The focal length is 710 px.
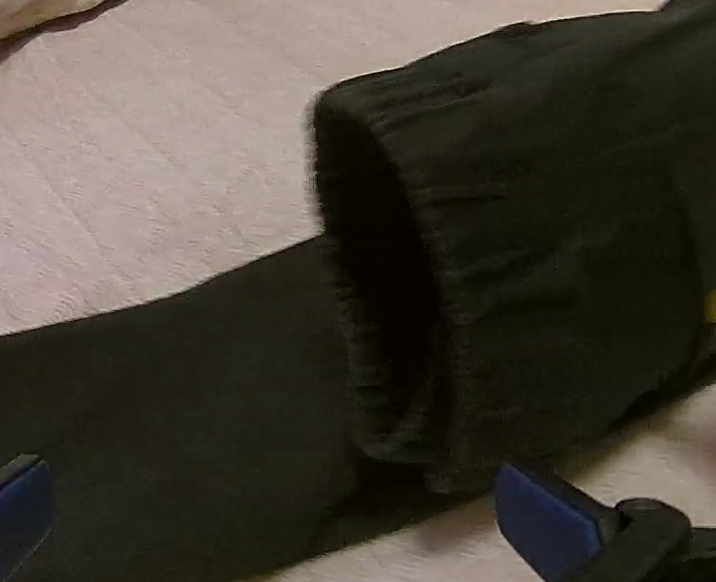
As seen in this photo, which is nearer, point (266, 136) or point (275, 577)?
point (275, 577)

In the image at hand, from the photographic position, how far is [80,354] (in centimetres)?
35.9

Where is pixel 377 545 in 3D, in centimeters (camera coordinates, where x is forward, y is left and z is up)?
(29.7, -1.0, -11.2)

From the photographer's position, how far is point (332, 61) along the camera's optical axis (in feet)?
1.676

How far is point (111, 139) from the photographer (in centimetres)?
46.7

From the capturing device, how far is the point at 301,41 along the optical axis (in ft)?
1.734

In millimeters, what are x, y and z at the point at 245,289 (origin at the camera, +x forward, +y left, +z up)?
(382, 61, 1)

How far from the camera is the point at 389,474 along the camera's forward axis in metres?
0.316

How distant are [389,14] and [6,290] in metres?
0.367

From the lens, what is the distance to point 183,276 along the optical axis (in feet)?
1.285

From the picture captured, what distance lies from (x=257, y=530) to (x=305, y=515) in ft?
0.075

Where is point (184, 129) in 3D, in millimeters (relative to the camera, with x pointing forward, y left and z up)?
(470, 119, 113)

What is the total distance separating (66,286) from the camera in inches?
15.41

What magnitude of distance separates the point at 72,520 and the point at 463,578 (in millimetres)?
184

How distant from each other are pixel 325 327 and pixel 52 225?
0.645 ft

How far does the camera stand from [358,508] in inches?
12.07

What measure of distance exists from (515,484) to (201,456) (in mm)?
225

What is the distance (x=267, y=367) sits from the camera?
0.352m

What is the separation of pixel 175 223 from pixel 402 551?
0.777 feet
